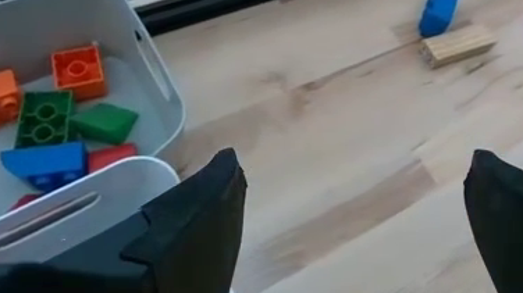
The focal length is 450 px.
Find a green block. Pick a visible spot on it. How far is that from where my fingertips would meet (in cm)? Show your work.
Where the fingertips would meet: pixel (353, 175), depth ≈ 11.0 cm
Green block: pixel (105, 122), depth ≈ 31.6 cm
Forward = object depth − fingertip depth = 31.6 − 11.0 = 20.6 cm
Right of the fingertips ≈ -15.5 cm
Down from the fingertips ≈ -0.1 cm
Distance = √(forward² + right² + down²) = √(20.6² + (-15.5)² + (-0.1)²) = 25.8 cm
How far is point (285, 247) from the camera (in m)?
0.316
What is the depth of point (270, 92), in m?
0.378
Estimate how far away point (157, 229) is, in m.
0.068
